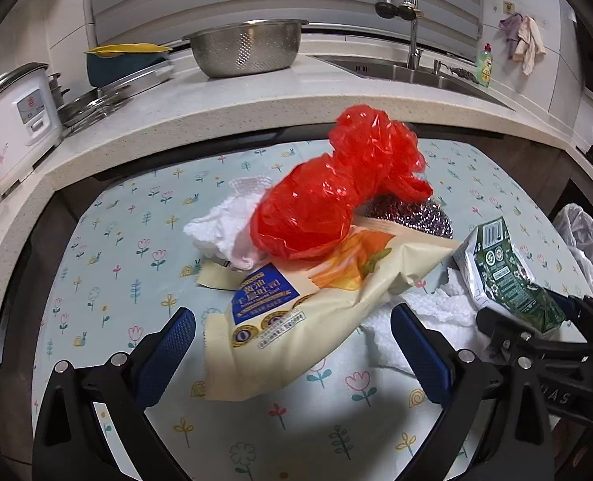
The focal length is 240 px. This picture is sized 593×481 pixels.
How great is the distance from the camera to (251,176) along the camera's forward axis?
26.7 cm

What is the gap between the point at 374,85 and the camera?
0.315 metres

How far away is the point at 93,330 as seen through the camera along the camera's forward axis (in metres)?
0.144

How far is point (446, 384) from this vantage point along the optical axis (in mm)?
57

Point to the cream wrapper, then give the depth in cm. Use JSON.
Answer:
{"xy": [310, 315], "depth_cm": 10.0}

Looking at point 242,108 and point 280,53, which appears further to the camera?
point 280,53

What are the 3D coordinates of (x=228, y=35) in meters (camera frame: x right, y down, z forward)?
(-0.119, -0.367, 0.304)

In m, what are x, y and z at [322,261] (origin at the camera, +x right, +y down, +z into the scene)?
(0.014, 0.011, 0.130)

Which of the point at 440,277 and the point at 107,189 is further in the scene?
the point at 107,189

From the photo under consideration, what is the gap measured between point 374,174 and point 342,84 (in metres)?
0.262

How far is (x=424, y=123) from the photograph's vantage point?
0.320 meters

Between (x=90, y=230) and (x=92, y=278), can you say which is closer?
(x=92, y=278)

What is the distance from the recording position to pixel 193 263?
0.190 metres

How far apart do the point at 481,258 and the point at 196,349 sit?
0.219m

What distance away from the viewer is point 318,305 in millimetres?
102

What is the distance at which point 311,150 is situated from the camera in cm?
29.8

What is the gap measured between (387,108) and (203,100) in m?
0.261

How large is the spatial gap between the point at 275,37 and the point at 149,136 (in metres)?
0.303
